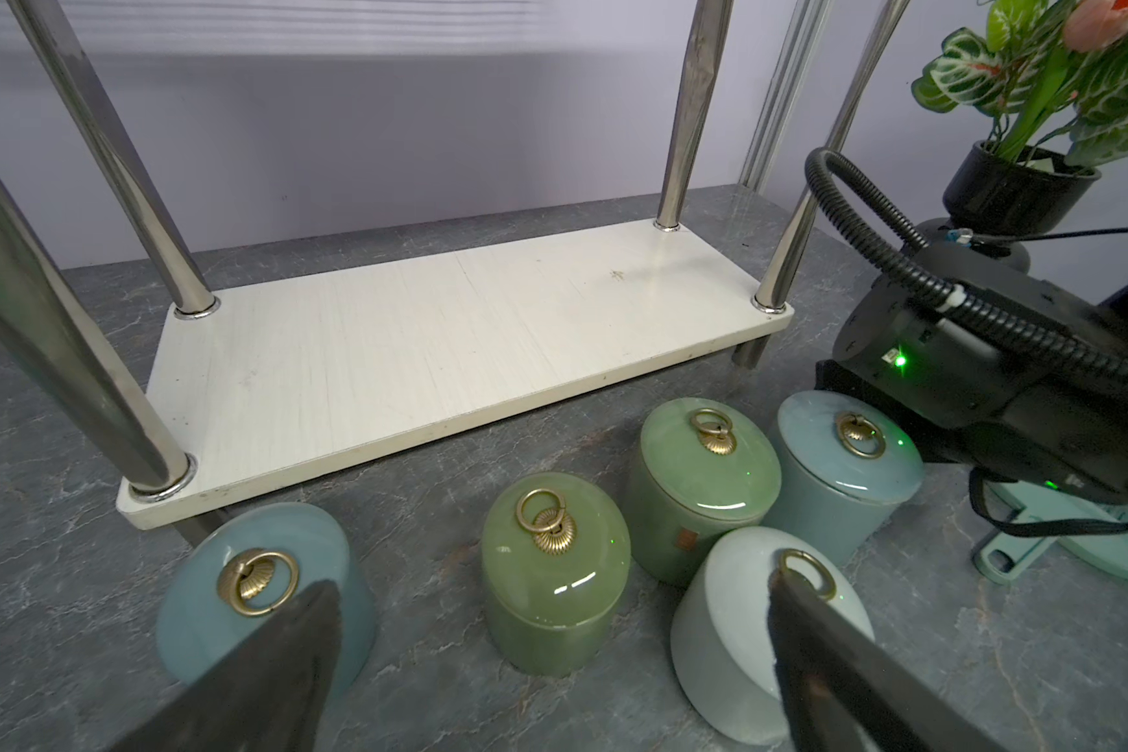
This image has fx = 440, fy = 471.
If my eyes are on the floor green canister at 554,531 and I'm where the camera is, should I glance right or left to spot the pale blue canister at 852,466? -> right
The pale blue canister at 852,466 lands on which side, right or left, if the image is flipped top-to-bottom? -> right
